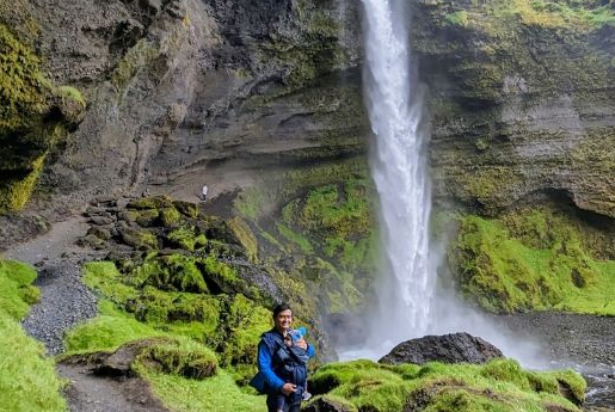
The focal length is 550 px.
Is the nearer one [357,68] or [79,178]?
[79,178]

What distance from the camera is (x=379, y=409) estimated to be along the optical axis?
9.53 m

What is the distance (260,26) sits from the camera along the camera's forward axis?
37579 mm

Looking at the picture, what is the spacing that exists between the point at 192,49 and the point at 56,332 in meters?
24.7

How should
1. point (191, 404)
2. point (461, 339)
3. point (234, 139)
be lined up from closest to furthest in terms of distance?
point (191, 404), point (461, 339), point (234, 139)

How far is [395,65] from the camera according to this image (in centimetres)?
4392

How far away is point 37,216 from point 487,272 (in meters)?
32.4

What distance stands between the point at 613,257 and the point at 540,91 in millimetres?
16375

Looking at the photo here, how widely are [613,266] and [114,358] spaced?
153ft

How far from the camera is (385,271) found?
137ft

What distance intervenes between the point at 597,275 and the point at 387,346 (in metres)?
24.8

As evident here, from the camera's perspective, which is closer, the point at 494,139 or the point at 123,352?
the point at 123,352

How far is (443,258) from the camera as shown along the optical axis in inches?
1805

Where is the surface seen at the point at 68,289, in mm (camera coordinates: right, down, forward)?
(-7392, 2623, 18282)

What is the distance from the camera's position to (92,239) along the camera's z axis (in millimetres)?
25713

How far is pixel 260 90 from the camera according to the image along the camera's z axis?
4079cm

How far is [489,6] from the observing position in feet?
150

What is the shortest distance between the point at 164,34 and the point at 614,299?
38.9 m

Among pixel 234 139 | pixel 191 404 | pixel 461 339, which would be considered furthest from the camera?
pixel 234 139

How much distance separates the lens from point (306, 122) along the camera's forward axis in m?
44.5

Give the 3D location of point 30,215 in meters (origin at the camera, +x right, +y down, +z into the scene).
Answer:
(-12.60, 0.45, 27.09)

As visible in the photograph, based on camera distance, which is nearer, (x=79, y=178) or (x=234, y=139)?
(x=79, y=178)

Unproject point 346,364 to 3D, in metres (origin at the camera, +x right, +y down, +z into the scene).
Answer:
(1.02, 4.03, 13.96)
